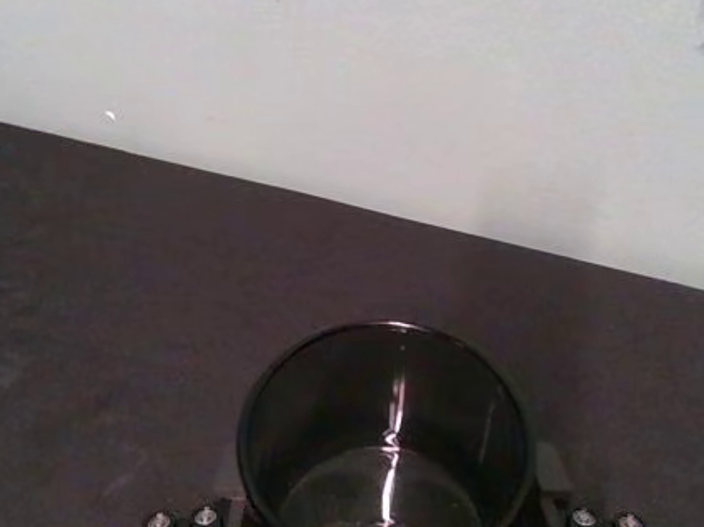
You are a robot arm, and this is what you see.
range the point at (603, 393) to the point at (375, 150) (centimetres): 14
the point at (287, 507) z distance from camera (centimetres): 18
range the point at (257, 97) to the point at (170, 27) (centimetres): 5
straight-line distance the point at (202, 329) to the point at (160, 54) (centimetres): 13
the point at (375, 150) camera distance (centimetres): 29
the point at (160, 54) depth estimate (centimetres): 30
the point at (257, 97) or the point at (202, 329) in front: point at (202, 329)
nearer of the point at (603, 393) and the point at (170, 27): point at (603, 393)
